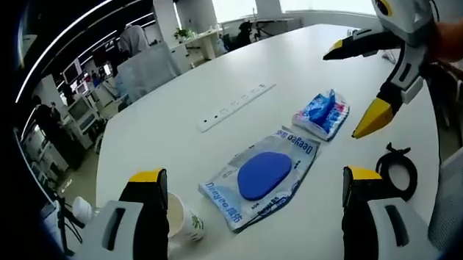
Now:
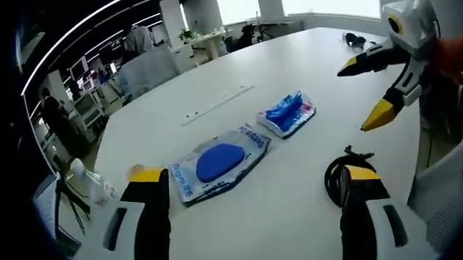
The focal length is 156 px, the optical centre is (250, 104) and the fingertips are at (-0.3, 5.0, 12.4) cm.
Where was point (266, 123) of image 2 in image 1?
[307, 125]
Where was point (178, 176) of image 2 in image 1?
[217, 198]
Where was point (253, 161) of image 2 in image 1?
[305, 170]
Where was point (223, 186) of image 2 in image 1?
[278, 202]
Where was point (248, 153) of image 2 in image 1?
[297, 161]
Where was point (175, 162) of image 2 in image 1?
[208, 181]
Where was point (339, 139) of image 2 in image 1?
[378, 138]
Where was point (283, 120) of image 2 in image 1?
[322, 121]
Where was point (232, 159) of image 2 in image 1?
[281, 170]
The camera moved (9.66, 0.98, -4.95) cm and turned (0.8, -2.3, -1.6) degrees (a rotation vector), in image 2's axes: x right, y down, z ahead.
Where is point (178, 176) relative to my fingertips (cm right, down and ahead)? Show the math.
Same point in image 1: (217, 198)
Lens distortion: too large to triangulate
Estimated depth ≈ 26.7 cm
Right of the camera ≈ -14.7 cm
Down from the camera ≈ 14.7 cm
From the fingertips = (right, down, depth) − fingertips = (-14.7, 14.7, 26.7) − (-0.3, 5.0, 12.4) = (-14.4, 9.7, 14.3) cm
Between the fingers? no
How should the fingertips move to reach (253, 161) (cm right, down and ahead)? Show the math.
Same point in image 1: (305, 170)
Lens distortion: too large to triangulate
Estimated depth ≈ 28.9 cm
Right of the camera ≈ 0.7 cm
Down from the camera ≈ 11.2 cm
From the fingertips = (right, down, depth) − fingertips = (0.7, 11.2, 28.9) − (-0.3, 5.0, 12.4) = (1.0, 6.2, 16.5) cm
Between the fingers? no
